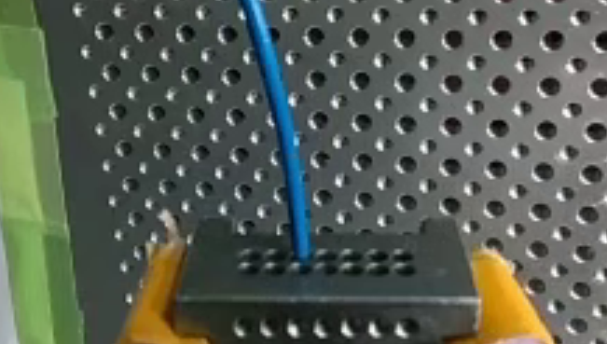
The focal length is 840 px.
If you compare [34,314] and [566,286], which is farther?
[34,314]

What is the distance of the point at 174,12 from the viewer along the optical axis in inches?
14.87

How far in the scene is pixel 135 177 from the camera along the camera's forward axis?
1.393ft

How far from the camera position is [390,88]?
0.371 metres

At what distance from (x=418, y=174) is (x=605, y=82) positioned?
0.091m

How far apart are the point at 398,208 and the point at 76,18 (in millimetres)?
174

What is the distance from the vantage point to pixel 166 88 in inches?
15.61

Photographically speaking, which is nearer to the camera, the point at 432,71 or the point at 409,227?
the point at 432,71

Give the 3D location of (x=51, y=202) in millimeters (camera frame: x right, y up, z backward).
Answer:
(-132, -16, -445)

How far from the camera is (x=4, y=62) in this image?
41.3 cm

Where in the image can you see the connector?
[328, 281]

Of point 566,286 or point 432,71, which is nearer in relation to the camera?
point 432,71

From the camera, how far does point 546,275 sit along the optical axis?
1.294ft

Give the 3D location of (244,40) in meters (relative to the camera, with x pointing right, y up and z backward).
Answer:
(-0.026, 0.059, -0.375)

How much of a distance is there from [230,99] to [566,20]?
5.99 inches

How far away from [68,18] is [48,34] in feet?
0.048

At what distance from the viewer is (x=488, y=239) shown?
0.394m

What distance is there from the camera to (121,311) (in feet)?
1.535
